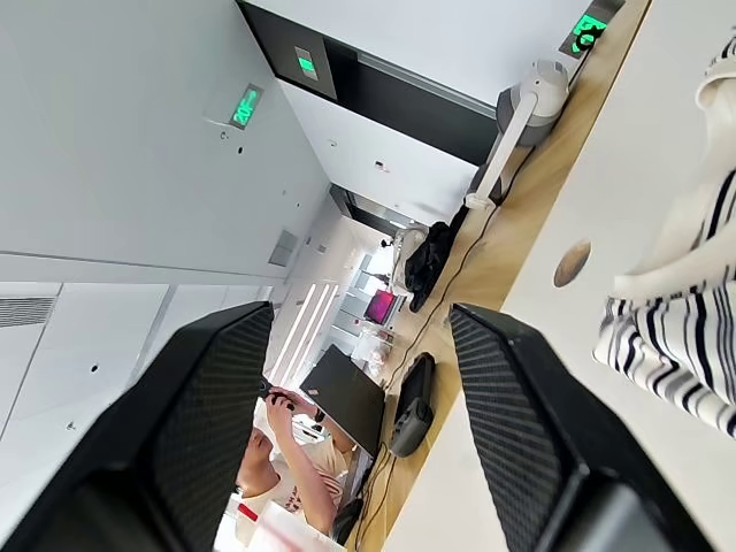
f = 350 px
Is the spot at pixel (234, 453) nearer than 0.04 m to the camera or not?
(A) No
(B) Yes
(A) No

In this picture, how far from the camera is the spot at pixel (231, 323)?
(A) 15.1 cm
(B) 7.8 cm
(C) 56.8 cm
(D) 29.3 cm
(B) 7.8 cm

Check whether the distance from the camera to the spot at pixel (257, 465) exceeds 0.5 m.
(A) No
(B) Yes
(B) Yes

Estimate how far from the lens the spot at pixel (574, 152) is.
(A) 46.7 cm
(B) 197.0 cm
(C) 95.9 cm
(A) 46.7 cm

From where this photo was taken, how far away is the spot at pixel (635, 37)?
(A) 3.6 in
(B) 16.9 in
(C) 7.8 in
(B) 16.9 in

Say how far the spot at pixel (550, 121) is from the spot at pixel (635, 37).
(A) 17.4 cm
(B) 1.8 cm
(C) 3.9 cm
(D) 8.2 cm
(A) 17.4 cm

